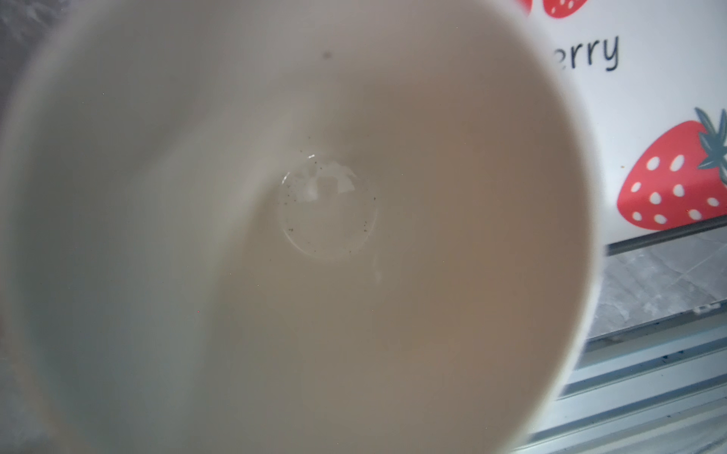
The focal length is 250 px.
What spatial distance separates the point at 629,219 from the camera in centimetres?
15.7

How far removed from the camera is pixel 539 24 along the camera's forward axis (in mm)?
136

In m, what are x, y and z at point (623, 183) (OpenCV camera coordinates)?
(0.163, -0.022, 0.154)

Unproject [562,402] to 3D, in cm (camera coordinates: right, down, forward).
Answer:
(14.9, 12.0, 18.2)

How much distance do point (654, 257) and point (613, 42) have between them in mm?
131

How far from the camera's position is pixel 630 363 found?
0.185 metres

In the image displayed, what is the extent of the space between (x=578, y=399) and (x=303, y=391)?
23.0cm

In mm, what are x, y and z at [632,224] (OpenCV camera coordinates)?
(171, 1, 157)

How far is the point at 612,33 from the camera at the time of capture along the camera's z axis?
14.0cm

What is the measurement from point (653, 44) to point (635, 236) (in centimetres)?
10.3

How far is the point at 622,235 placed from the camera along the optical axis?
0.157 meters

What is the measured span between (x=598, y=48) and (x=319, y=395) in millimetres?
210

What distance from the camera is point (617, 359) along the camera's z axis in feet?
0.601

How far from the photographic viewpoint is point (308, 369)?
6.0 centimetres

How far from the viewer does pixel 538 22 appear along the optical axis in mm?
136

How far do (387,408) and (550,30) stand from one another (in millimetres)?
185

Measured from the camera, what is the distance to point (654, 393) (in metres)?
0.189
